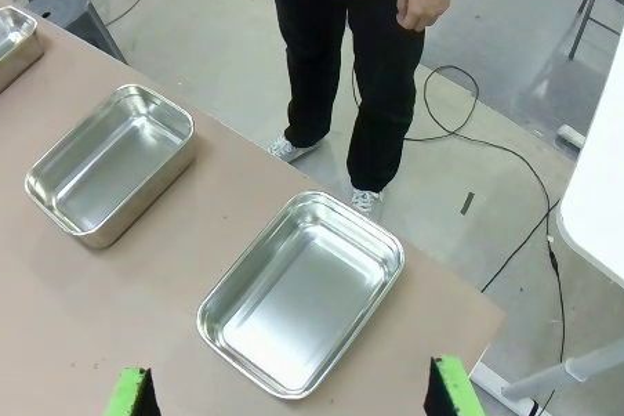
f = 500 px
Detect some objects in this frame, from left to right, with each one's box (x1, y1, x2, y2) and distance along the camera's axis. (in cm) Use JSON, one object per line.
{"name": "rectangular metal tray", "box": [25, 84, 195, 249], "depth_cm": 57.1}
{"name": "rectangular metal tray", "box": [197, 192, 404, 399], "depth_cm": 49.5}

